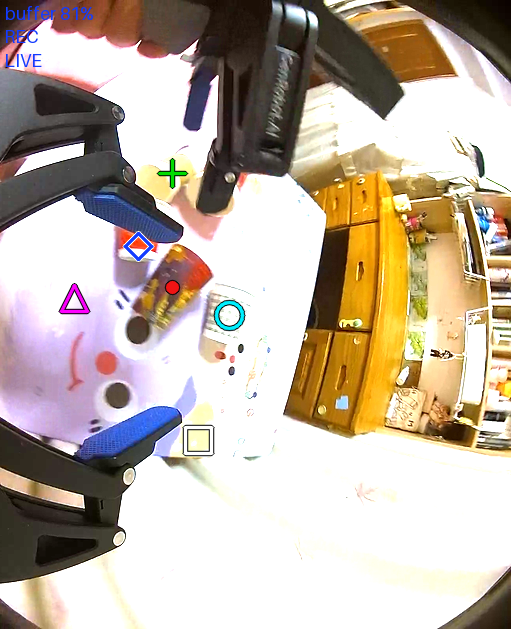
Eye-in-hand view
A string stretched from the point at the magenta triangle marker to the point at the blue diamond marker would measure 131 mm.
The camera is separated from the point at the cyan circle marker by 439 mm.
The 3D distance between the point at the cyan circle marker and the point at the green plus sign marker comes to 266 mm.
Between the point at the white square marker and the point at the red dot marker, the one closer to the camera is the point at the red dot marker.
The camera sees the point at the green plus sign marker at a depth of 318 mm.
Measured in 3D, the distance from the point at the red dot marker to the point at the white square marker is 318 mm.
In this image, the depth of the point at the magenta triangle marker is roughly 307 mm.
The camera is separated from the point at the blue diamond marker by 324 mm.
